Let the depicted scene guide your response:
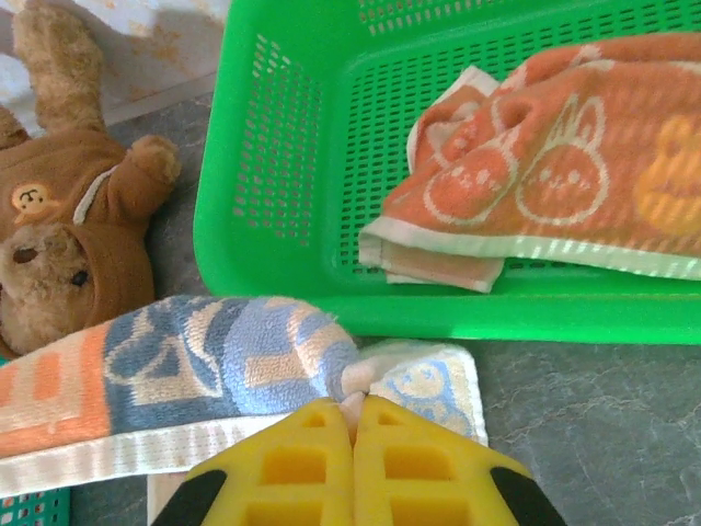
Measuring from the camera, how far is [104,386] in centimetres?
14.7

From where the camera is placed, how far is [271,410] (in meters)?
0.117

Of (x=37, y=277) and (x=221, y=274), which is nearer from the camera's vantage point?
(x=221, y=274)

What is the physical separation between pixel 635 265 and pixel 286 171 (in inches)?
8.46

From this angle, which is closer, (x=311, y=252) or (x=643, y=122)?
(x=643, y=122)

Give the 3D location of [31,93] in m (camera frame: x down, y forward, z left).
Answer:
(-0.182, 0.466, 0.356)

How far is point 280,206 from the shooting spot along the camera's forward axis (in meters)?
0.284

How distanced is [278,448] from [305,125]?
27.1 cm

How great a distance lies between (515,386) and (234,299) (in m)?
0.182

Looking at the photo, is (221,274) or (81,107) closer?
(221,274)

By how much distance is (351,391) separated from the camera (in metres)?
0.094

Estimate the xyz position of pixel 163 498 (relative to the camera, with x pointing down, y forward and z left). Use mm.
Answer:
(180, 320, 144)

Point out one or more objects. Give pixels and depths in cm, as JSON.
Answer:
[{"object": "green basket", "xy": [274, 164], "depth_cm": 28.2}]

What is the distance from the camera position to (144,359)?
0.479ft

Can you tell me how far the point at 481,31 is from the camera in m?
0.306

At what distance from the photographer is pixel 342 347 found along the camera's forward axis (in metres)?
0.108

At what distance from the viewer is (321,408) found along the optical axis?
0.281 ft

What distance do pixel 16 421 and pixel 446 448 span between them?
15.6cm
